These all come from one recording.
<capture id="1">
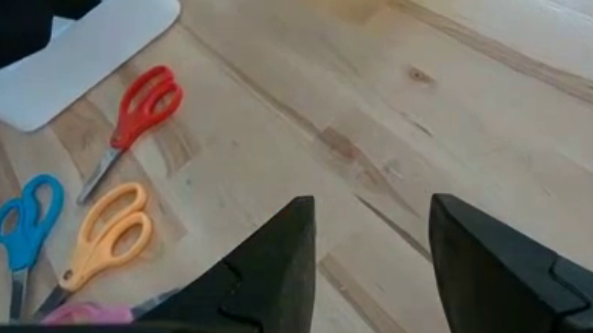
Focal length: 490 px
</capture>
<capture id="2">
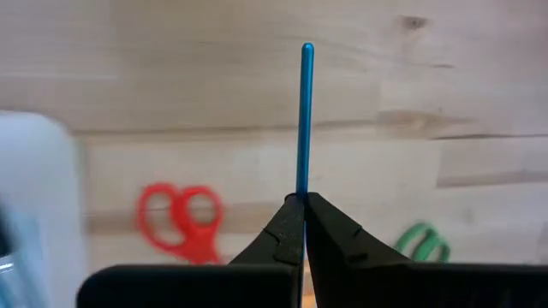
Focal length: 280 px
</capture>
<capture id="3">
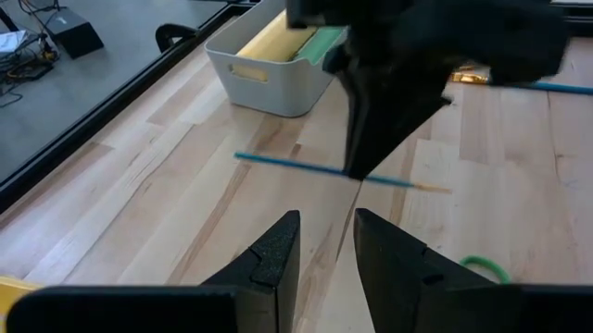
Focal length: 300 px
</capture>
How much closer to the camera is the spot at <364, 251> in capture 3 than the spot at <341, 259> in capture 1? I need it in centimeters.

17.7 cm

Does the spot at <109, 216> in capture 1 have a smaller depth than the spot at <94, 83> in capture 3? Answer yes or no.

Yes

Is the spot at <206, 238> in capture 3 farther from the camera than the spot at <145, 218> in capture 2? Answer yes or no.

Yes

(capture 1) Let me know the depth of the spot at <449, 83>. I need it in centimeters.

29.7 cm

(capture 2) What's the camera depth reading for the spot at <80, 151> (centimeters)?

17.4 cm

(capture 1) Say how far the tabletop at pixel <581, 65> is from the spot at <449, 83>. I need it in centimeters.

7.5 cm

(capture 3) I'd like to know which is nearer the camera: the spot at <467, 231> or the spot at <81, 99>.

The spot at <467, 231>

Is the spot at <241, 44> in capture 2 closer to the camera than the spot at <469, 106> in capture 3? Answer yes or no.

Yes

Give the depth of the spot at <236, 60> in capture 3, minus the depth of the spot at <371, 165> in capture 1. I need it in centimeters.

5.4 cm

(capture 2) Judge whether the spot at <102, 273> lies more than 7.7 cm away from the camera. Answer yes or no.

No

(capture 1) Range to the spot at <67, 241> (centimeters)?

35.9 cm

